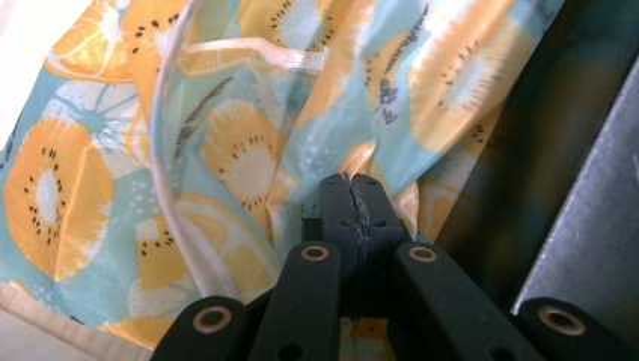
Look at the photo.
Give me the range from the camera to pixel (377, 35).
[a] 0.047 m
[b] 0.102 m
b
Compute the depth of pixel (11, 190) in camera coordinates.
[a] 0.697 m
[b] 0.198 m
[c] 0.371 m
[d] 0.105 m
d
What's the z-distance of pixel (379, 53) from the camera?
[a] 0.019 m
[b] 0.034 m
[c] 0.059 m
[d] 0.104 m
d
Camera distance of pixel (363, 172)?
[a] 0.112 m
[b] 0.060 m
a
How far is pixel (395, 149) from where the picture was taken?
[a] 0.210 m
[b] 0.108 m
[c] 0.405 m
b
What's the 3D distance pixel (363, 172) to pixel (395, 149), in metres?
0.013 m
